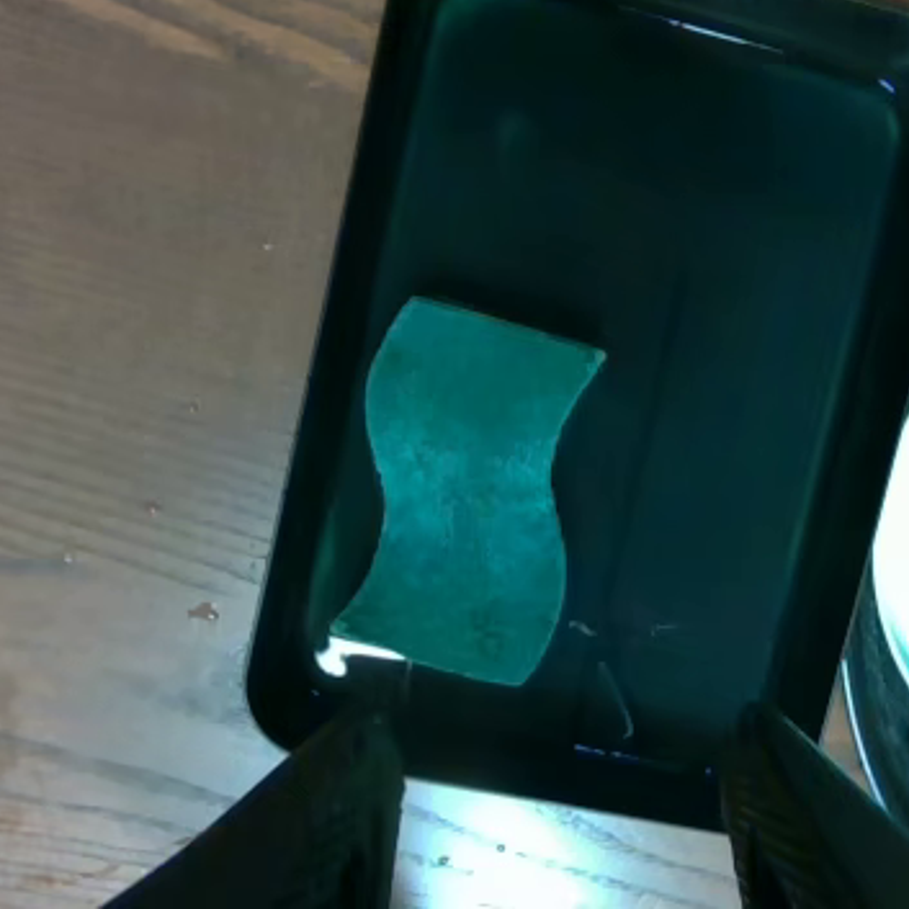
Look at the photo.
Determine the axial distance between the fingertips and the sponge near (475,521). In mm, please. around 162 mm
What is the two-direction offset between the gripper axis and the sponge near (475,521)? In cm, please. left: 2.8 cm; down: 6.9 cm
